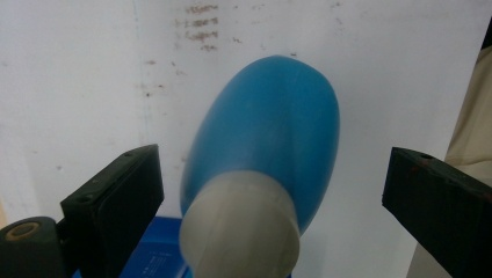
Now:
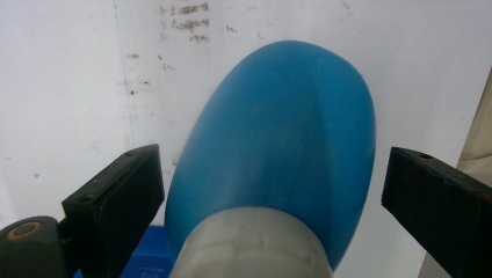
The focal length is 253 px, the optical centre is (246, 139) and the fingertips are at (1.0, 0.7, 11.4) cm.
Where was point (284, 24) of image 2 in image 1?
[284, 37]
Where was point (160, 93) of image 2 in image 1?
[173, 95]
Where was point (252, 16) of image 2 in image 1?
[256, 29]
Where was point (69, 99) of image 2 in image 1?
[91, 99]
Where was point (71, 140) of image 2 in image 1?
[91, 136]
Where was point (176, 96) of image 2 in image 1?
[187, 99]
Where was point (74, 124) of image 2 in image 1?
[95, 122]
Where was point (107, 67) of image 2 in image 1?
[126, 72]
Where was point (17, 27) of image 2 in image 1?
[51, 36]
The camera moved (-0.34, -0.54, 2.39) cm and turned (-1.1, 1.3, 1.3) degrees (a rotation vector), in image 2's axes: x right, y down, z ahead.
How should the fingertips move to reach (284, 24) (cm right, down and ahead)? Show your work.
Same point in image 1: (284, 37)
Lens distortion: small
Corrected for the turn = (284, 37) rotated by (1.1, -1.3, -1.3) degrees = (276, 31)
Shift in x = 276 - 284 = -8 px, too small to triangulate
Depth by eye ≈ 19.4 cm
Right of the camera = (x - centre x) · depth / focal length = (284 - 246) · 19.4 / 253 = 2.9 cm
Down from the camera = (y - centre y) · depth / focal length = (24 - 139) · 19.4 / 253 = -8.8 cm
Offset = (right, down, depth) - fingertips = (2.9, -8.8, 19.4) - (1.0, 0.7, 11.4) = (1.9, -9.5, 8.0) cm
Between the fingers? no
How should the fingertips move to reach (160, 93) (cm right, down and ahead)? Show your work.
Same point in image 1: (173, 95)
Lens distortion: small
Corrected for the turn = (173, 95) rotated by (1.1, -1.3, -1.3) degrees = (165, 91)
Shift in x = 165 - 160 = 5 px, too small to triangulate
Depth by eye ≈ 22.1 cm
Right of the camera = (x - centre x) · depth / focal length = (160 - 246) · 22.1 / 253 = -7.5 cm
Down from the camera = (y - centre y) · depth / focal length = (93 - 139) · 22.1 / 253 = -4.0 cm
Offset = (right, down, depth) - fingertips = (-7.5, -4.0, 22.1) - (1.0, 0.7, 11.4) = (-8.5, -4.7, 10.7) cm
Between the fingers? no
